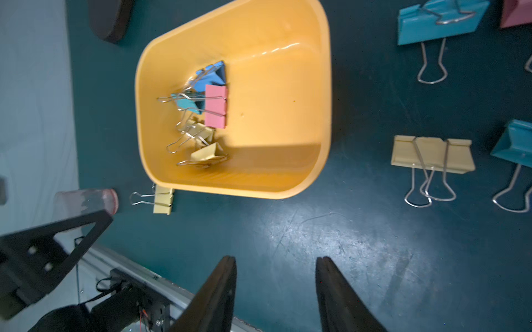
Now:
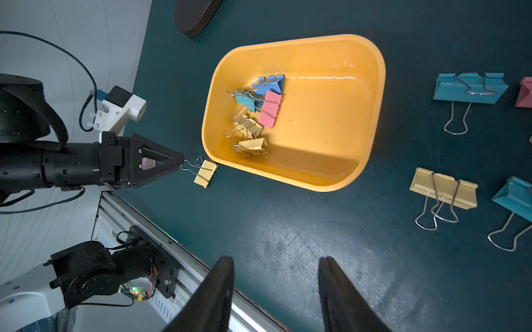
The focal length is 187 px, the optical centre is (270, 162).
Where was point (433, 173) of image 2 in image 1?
[415, 139]
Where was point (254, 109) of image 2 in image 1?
[198, 111]
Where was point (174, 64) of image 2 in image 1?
[107, 79]
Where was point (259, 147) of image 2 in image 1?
[212, 155]
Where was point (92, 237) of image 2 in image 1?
[78, 290]
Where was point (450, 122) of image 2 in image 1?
[423, 69]
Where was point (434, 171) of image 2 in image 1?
[416, 136]
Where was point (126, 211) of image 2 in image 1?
[104, 255]
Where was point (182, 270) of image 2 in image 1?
[172, 306]
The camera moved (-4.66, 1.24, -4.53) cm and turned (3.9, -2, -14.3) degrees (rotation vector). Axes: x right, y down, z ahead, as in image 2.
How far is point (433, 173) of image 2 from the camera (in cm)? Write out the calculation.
Match in image 1: (415, 139)
Lens distortion: small
Corrected for the turn = (415, 139) rotated by (-3.9, 2, 14.3) degrees = (425, 190)
Shift in y = 190 − 173 = 17 px
Pixels from centre = 190 − 162 = 28 px
Depth = (focal length × move down − pixels from centre × move ahead) ÷ shift = (187 × 1.24 − 28 × (-4.53)) ÷ 17 = (231.88 − (-126.84)) ÷ 17 = 358.72 ÷ 17 = 21.1 cm
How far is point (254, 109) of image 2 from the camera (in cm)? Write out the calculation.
Match in image 1: (198, 111)
Lens distortion: small
Corrected for the turn = (198, 111) rotated by (-3.9, 2, 14.3) degrees = (219, 110)
Shift in x = 219 − 254 = -35 px
Pixels from centre = 219 − 270 = -51 px
Depth = (focal length × move right − pixels from centre × move ahead) ÷ shift = (187 × (-4.66) − (-51) × (-4.53)) ÷ (-35) = (-871.42 − 231.03) ÷ (-35) = -1102.45 ÷ (-35) = 31.5 cm
